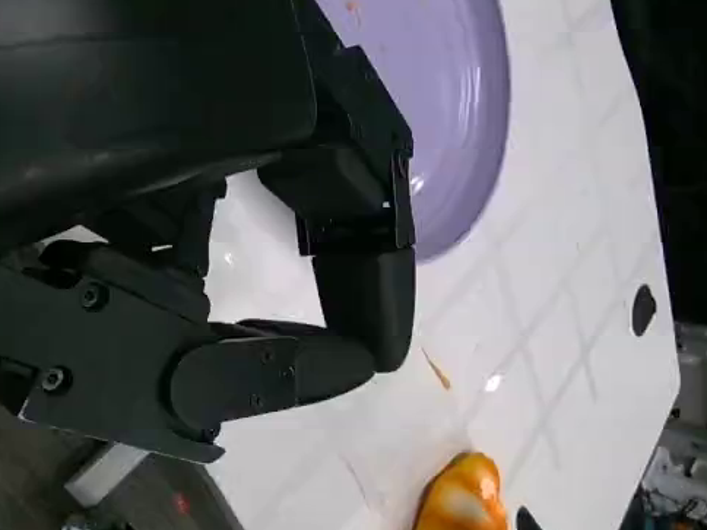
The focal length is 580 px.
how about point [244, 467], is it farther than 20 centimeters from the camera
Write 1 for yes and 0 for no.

1

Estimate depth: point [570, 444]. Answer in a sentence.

Point [570, 444] has a depth from the camera of 55.5 centimeters.

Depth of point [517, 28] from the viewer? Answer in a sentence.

Point [517, 28] appears at a camera distance of 42.8 centimeters.

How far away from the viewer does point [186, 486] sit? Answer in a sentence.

Point [186, 486] is at a depth of 109.0 centimeters.

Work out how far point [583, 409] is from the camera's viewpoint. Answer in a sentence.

The camera depth at point [583, 409] is 57.0 centimeters.

